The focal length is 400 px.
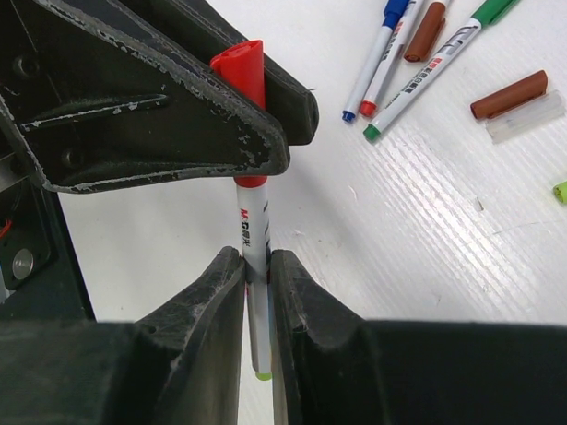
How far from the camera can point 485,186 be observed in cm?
24.4

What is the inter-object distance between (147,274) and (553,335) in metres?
0.326

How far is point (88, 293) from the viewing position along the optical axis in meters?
0.350

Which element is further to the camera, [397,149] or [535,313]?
[397,149]

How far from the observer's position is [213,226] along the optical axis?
1.024ft

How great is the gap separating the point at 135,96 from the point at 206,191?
0.699 ft

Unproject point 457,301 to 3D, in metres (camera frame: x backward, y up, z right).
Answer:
(-0.237, -0.052, 0.101)

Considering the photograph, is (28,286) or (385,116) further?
(28,286)

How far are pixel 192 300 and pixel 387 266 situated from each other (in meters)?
0.186

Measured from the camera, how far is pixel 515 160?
240 mm

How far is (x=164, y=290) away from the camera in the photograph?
0.319 m

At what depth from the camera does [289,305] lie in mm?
90

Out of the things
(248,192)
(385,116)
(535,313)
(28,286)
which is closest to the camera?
(248,192)

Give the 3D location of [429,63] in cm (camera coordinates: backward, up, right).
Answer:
(-26.3, 9.8, 9.5)

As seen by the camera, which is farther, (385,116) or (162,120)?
(385,116)

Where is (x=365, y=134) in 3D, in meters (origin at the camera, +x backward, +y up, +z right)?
(-0.271, 0.053, 0.055)

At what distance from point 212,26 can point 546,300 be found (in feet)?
0.721

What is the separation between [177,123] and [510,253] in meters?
0.206

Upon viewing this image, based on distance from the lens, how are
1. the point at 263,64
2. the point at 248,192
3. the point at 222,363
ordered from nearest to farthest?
the point at 222,363, the point at 263,64, the point at 248,192

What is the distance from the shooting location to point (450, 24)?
0.888 feet

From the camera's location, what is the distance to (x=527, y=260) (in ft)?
0.747

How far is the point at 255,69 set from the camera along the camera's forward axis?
0.340 feet

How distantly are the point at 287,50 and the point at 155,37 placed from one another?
23.7cm
